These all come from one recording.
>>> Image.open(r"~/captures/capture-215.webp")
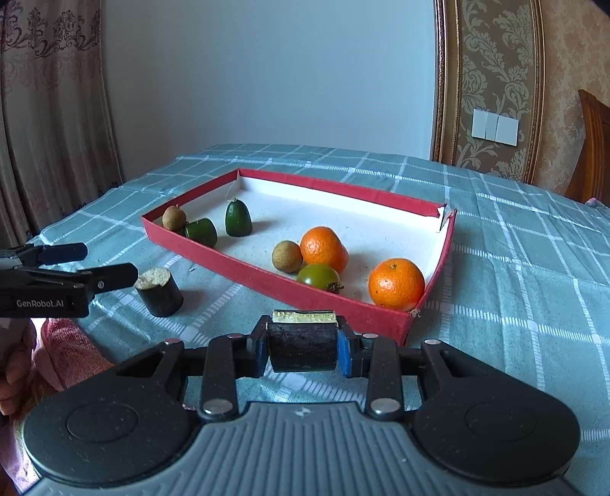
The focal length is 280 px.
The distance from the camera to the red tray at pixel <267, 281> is 21.8 centimetres.
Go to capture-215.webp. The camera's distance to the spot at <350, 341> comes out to 9.9 centimetres.
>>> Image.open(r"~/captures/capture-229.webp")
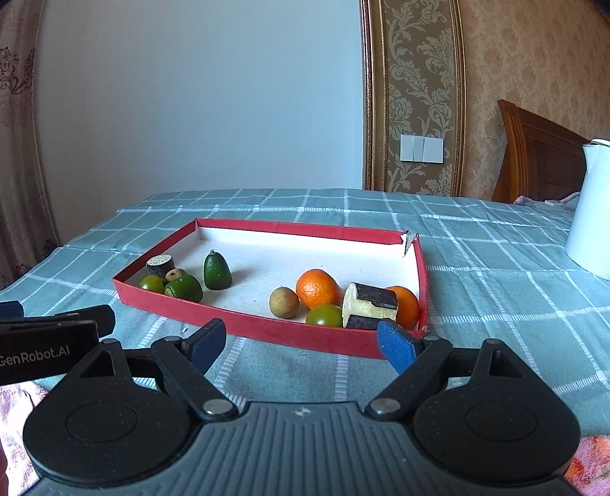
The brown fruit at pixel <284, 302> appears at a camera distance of 25.0 centimetres.
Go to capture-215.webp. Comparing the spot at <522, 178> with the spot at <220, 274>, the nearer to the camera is the spot at <220, 274>.
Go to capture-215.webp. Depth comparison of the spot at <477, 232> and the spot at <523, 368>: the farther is the spot at <477, 232>.
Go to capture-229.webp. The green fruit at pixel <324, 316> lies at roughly 22.1 centimetres from the camera.
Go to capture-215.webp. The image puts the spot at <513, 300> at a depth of 21.0 centimetres.
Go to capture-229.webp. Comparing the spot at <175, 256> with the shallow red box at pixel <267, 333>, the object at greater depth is the spot at <175, 256>.
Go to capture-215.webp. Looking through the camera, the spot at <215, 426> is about 4.8 centimetres away.
